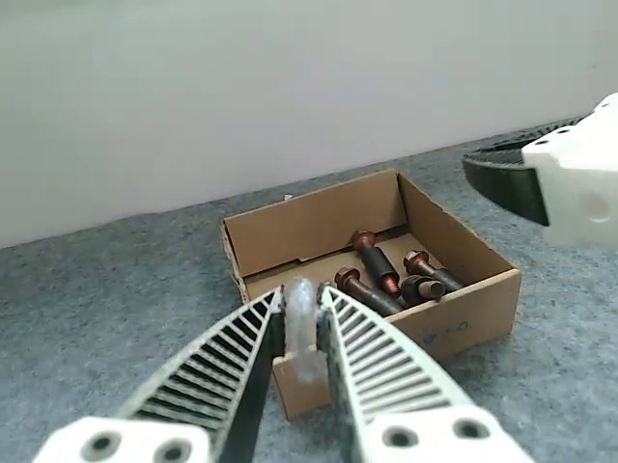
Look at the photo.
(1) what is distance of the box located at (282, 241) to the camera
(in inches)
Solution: 13.9 in
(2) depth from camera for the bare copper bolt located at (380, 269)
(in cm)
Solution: 31.9 cm
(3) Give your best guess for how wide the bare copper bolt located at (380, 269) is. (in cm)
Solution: 1.7 cm
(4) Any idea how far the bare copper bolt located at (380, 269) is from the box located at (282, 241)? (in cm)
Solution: 8.4 cm
